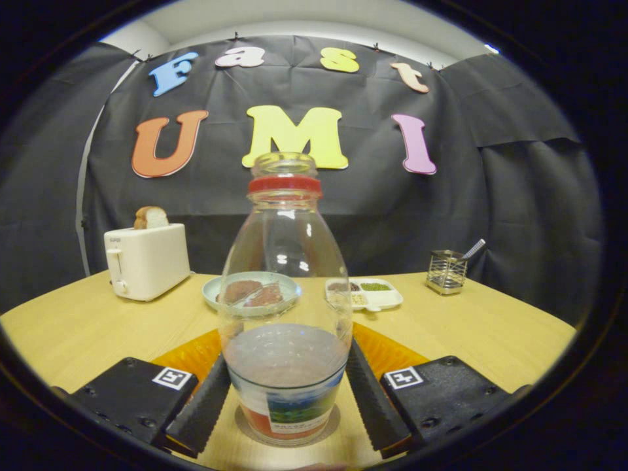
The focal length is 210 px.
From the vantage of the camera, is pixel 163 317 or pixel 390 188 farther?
pixel 390 188

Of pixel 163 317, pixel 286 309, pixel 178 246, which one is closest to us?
pixel 286 309

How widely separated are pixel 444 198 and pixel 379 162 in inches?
12.67

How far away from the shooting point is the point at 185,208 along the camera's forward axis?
1.919 ft

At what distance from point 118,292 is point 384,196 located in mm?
819

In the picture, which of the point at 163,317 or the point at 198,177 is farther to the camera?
the point at 198,177

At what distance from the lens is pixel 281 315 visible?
0.078m

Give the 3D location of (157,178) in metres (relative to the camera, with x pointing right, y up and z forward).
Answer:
(-0.533, 0.232, 0.557)

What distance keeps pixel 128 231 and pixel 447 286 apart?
0.744 m

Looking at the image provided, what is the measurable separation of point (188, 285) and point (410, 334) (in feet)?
1.634

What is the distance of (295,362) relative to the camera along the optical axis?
74mm

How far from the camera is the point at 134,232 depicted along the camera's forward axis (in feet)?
0.977

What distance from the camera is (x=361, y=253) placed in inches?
27.13

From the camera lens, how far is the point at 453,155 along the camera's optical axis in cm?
70.6

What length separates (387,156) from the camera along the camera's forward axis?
0.674 m

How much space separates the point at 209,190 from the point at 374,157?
57.1 centimetres

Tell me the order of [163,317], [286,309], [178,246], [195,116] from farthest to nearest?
[195,116] → [178,246] → [163,317] → [286,309]

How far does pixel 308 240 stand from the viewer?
0.289ft

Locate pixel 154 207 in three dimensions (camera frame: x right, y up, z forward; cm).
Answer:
(-38.0, 8.0, 39.7)

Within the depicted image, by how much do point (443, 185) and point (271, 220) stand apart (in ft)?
2.821

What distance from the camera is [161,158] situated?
21.80 inches

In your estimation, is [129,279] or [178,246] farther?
[178,246]

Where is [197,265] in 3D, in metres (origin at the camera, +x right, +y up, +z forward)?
(-0.376, -0.115, 0.607)
